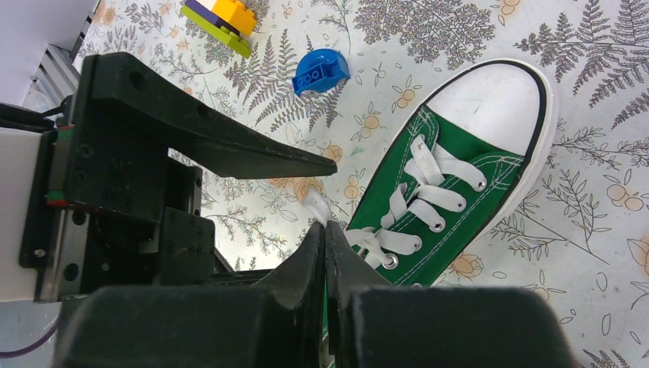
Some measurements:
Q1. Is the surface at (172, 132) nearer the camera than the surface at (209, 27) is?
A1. yes

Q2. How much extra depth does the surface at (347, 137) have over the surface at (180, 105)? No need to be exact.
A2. 14cm

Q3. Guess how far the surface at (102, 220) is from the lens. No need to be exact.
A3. 14cm

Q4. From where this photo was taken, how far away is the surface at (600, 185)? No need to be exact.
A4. 20cm

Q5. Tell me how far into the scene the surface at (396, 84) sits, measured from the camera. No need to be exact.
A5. 27cm

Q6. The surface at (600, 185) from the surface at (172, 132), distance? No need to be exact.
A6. 25cm

